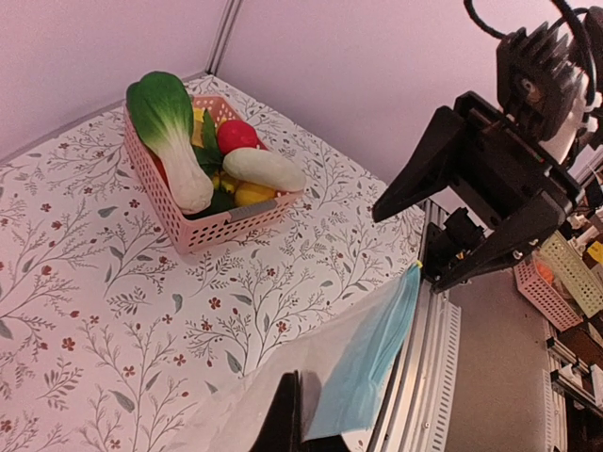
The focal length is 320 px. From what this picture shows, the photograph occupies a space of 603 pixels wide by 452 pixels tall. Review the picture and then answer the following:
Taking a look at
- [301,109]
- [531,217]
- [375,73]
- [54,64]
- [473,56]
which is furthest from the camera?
[301,109]

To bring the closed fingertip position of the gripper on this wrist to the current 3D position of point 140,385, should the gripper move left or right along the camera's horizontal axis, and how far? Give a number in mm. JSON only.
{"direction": "left", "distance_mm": 176}

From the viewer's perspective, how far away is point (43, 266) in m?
0.32

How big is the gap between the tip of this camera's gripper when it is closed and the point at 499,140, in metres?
0.17

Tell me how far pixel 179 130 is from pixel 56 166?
9.62 inches

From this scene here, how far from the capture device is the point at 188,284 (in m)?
0.41

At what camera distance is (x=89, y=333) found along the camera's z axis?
306mm

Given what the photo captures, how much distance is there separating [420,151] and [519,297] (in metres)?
0.83

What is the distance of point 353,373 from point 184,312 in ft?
1.17

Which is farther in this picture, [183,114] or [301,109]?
[301,109]

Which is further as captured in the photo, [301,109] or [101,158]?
[301,109]

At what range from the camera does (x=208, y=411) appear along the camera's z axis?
0.31 metres

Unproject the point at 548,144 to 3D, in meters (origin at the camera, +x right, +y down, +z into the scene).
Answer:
(0.159, -0.049, 0.158)

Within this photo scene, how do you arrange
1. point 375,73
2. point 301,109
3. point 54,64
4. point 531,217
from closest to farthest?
point 531,217
point 54,64
point 375,73
point 301,109

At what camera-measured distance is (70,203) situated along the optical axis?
0.40 meters

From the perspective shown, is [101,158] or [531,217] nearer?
[531,217]

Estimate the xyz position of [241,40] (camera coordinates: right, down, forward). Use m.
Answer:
(-0.160, -0.511, 0.801)

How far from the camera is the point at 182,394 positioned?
0.31 m

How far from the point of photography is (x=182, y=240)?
40.4 cm

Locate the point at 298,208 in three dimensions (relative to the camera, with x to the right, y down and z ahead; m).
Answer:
(0.000, -0.025, 0.597)

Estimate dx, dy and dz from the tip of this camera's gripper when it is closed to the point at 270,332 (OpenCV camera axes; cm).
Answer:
(-3.7, 9.7, 31.8)

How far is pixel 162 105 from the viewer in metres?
0.40

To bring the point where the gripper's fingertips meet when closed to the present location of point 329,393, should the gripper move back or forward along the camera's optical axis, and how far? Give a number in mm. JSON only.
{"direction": "back", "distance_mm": 25}

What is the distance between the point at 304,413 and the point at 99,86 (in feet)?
2.25

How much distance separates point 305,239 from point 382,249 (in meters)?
0.17

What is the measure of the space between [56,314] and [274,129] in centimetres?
61.0

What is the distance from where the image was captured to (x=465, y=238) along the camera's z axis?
0.59m
